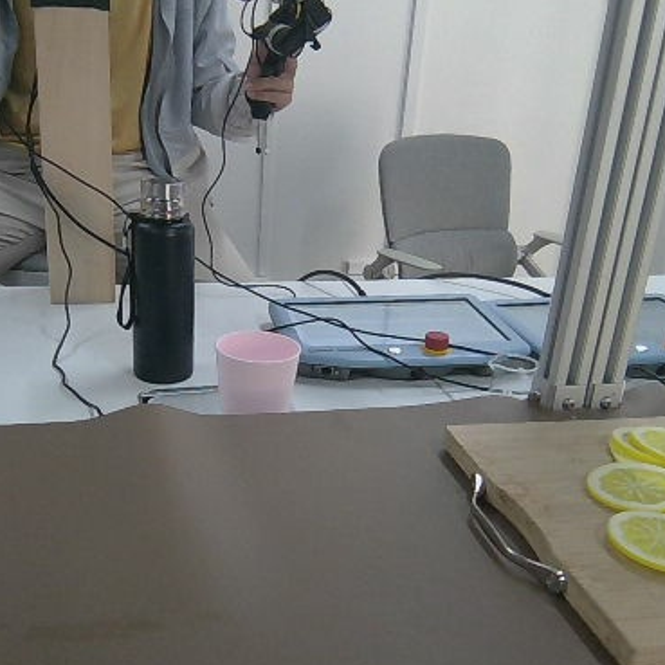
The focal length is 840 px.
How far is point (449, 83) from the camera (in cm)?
255.4
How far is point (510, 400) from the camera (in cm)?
68.9
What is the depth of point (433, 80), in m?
2.541
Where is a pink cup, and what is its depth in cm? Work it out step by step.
Position in the image: (255, 361)
Edge pixels: (218, 372), (296, 372)
Apparent size = 296 - 218 = 78 px
Actual size ≈ 6.8 cm
Depth = focal length * actual size / apparent size = 840 * 6.8 / 78 = 73.2 cm
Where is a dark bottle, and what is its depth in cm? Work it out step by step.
Position in the image: (163, 244)
Edge pixels: (132, 281), (193, 281)
Apparent size = 193 - 132 = 61 px
Actual size ≈ 6.8 cm
Depth = focal length * actual size / apparent size = 840 * 6.8 / 61 = 93.6 cm
